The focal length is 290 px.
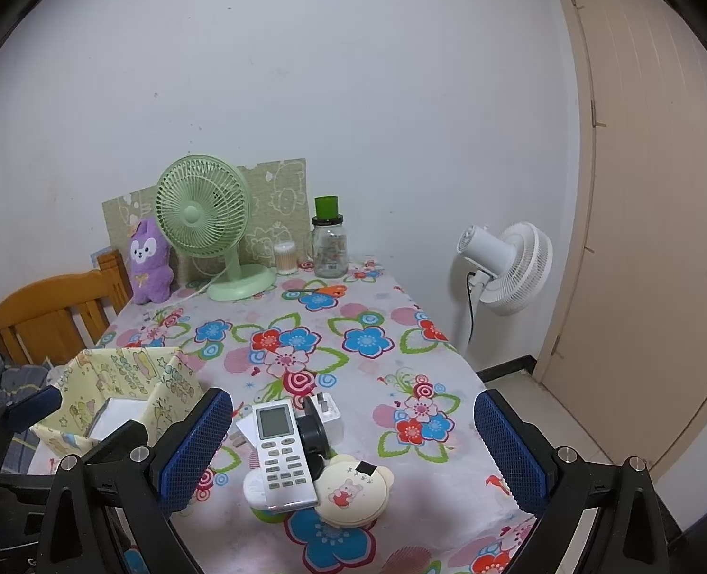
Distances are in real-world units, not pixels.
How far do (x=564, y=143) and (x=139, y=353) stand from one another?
1.35 m

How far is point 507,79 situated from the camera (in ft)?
2.19

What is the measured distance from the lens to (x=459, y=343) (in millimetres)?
1074

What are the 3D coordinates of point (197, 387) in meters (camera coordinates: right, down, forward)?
(-0.192, 0.121, 0.308)

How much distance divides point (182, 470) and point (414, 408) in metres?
0.30

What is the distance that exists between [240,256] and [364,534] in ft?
2.32

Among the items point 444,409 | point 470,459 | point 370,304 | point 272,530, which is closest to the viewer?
point 272,530

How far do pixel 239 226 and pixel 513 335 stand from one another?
3.802 ft

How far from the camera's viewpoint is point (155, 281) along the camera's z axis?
0.60 m

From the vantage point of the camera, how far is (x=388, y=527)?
190 mm

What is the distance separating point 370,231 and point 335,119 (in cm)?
32.6

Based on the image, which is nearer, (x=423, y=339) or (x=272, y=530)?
(x=272, y=530)

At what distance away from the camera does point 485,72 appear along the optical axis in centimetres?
65.1

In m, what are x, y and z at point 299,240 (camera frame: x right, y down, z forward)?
(-0.144, -0.126, 0.770)

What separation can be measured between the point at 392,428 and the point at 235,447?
0.18 metres

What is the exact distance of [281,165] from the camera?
0.68 meters

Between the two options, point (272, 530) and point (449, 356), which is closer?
point (272, 530)

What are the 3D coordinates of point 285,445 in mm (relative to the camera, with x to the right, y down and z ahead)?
(-63, 145, 236)

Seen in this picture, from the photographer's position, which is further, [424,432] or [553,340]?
[553,340]

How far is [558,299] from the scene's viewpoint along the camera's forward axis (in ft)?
3.50

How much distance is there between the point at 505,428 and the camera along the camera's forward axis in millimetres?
75

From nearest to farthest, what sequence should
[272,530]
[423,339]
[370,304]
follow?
[272,530] < [423,339] < [370,304]

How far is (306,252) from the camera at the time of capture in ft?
2.58
